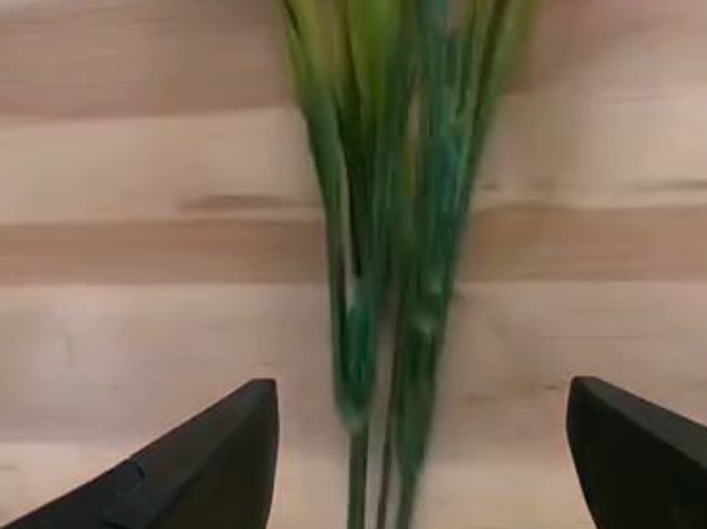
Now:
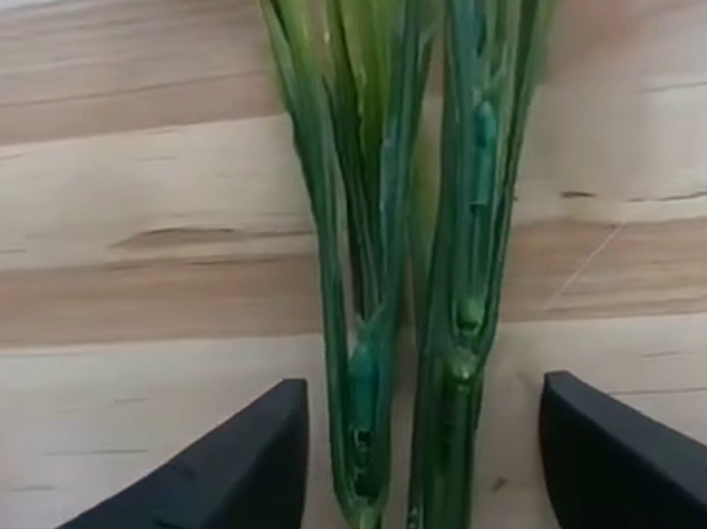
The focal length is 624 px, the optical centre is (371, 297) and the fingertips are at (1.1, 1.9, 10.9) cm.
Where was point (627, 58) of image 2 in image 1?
[593, 71]
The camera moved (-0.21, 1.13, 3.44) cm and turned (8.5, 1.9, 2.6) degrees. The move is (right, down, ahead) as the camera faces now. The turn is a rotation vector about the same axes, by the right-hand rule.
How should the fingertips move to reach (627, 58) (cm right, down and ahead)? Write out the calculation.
In image 1: (593, 71)
Lens distortion: small
Without the rotation = (593, 71) rotated by (-8.5, -1.9, -2.6) degrees = (553, 164)
Disparity in y = 164 - 58 = 106 px
Pixels from centre = 164 - 297 = -133 px
Depth = (focal length · move down - pixels from centre · move ahead) / disparity = (624 · 1.13 - (-133) · 3.44) / 106 = (705.12 - (-457.52)) / 106 = 1162.64 / 106 = 11.0 cm
Right of the camera = (x - centre x) · depth / focal length = (627 - 371) · 11.0 / 624 = 4.5 cm
Down from the camera = (y - centre y) · depth / focal length = (58 - 297) · 11.0 / 624 = -4.2 cm
From the fingertips = (right, down, depth) - fingertips = (4.5, -4.2, 11.0) - (1.1, 1.9, 10.9) = (3.4, -6.1, 0.1) cm
Would the fingertips close on that exact spot? no
